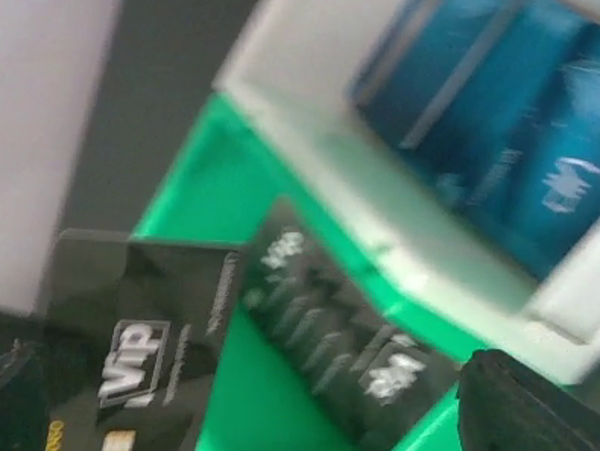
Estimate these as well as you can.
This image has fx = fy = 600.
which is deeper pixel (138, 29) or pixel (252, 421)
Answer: Pixel (138, 29)
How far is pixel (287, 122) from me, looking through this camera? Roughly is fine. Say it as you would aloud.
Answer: Ten inches
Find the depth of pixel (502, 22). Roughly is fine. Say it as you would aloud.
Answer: Ten inches
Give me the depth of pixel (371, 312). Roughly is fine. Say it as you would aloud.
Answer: Eleven inches
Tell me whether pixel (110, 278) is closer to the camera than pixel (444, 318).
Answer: Yes
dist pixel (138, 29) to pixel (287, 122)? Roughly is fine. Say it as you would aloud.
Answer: Thirteen inches
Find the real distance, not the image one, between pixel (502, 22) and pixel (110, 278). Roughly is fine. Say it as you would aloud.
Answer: Eight inches
